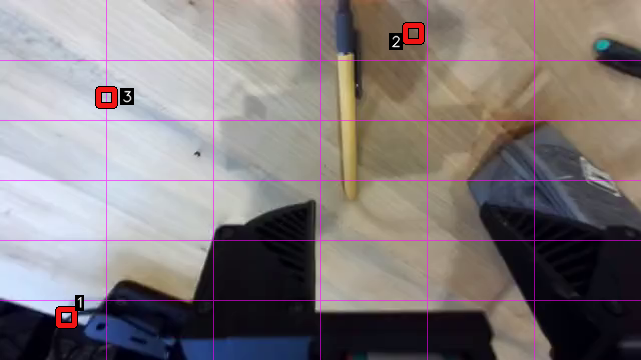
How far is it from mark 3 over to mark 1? Approximately 8 inches.
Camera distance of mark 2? Roughly 9 inches from the viewpoint.
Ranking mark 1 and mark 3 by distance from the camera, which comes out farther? Mark 1.
